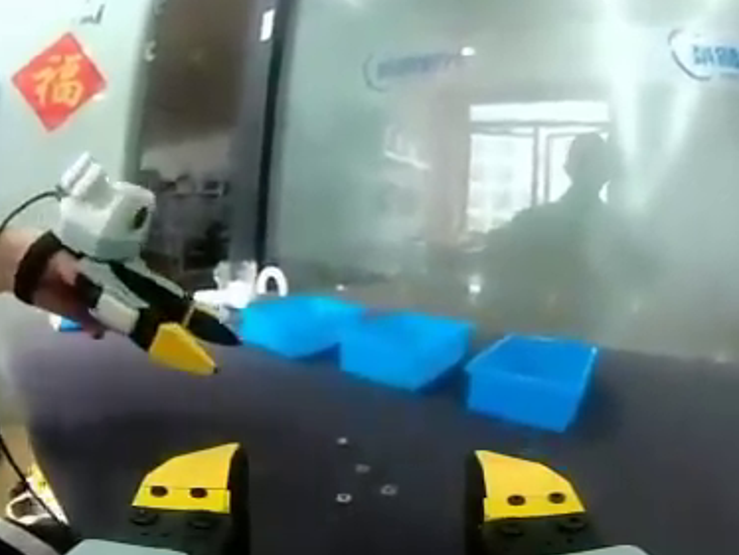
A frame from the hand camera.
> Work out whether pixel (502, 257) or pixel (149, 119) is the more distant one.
pixel (149, 119)
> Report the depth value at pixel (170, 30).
about 144.4 cm
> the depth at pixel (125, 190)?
about 28.4 cm
